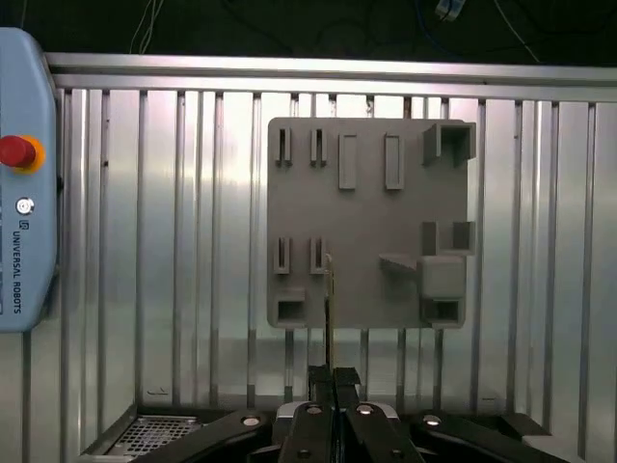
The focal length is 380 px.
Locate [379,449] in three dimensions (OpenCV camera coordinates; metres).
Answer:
(0.018, 0.052, 0.093)

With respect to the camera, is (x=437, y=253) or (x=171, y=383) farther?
(x=171, y=383)

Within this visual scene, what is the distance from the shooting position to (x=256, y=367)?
403 mm

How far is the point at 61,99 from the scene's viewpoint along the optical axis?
397mm

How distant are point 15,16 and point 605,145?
1.613 metres

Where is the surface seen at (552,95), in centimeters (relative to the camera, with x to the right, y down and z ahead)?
(26.3, -15.1, 40.4)

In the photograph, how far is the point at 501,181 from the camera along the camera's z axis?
0.406 metres

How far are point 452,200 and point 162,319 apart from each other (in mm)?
329

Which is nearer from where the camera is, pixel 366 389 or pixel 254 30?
pixel 366 389

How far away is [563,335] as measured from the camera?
40.7 centimetres

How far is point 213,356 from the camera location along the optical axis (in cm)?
40.3

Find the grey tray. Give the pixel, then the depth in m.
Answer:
(366, 206), 0.395 m

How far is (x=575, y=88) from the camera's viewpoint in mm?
405

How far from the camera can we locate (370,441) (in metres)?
0.098

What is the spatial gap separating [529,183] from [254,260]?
306mm

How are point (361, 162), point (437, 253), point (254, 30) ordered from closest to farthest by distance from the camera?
point (437, 253) → point (361, 162) → point (254, 30)

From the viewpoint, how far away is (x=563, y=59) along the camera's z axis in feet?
4.042

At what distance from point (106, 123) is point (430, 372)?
0.435 m
